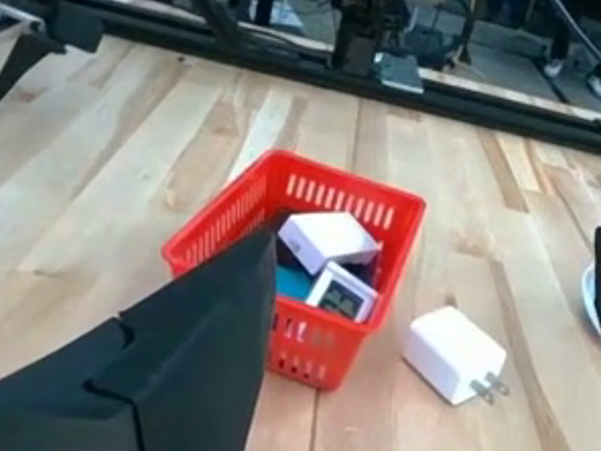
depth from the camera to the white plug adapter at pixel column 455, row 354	35.5 centimetres
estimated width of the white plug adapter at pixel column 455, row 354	5.8 centimetres
